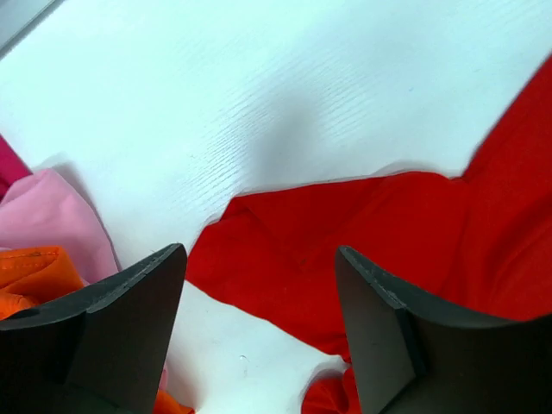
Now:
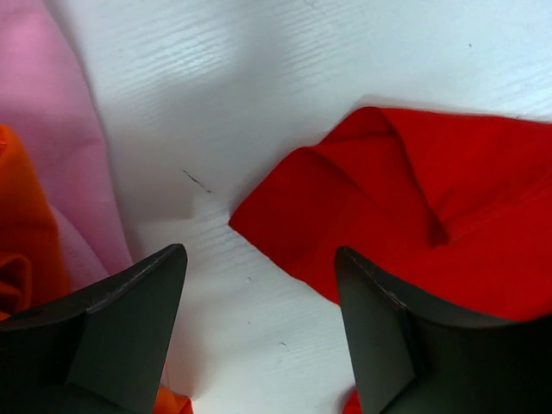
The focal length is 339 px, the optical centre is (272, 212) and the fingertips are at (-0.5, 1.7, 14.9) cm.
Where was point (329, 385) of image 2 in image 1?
[289, 388]
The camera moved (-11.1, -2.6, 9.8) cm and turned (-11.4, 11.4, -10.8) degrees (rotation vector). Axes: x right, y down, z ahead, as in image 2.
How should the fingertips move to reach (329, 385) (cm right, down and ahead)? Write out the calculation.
In image 1: (289, 388)
Lens distortion: small
Corrected for the turn = (289, 388) rotated by (11.4, -11.4, 10.8) degrees = (197, 306)
Parallax in x = 197 - 329 = -132 px
Pixels from centre = 197 - 272 = -75 px
Depth = (focal length * move right - pixels from centre * move ahead) / parallax = (339 * (-11.1) - (-75) * 9.8) / (-132) = (-3762.9 - (-735)) / (-132) = -3027.9 / (-132) = 22.9 cm
Right of the camera = (x - centre x) * depth / focal length = (329 - 272) * 22.9 / 339 = 3.9 cm
Down from the camera = (y - centre y) * depth / focal length = (385 - 212) * 22.9 / 339 = 11.7 cm
From the fingertips = (right, down, depth) - fingertips = (3.9, 11.7, 22.9) - (-0.5, 1.7, 14.9) = (4.4, 10.0, 8.0) cm
Would closing now pinch that exact spot? no
